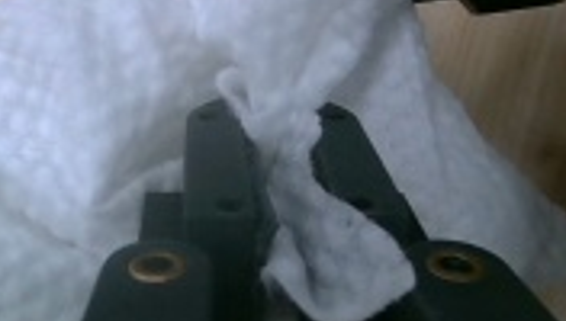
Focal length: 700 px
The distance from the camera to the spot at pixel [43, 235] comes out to 8.3 centimetres.
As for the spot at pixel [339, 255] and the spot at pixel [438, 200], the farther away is the spot at pixel [438, 200].
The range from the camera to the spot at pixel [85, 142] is 8.3 centimetres.
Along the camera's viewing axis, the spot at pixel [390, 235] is 7.0 centimetres out.
